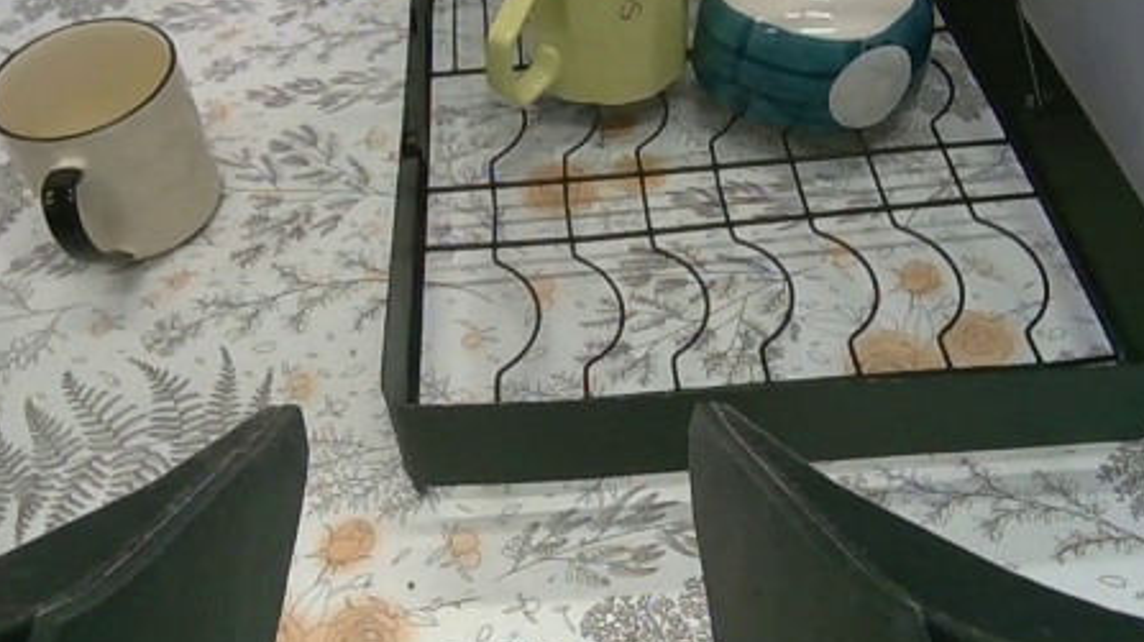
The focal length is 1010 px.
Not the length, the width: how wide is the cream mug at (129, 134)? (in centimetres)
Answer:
8.0 cm
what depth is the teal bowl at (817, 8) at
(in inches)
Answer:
17.7 in
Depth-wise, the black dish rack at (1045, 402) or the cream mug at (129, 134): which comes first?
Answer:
the black dish rack
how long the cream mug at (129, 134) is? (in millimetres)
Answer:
117 mm
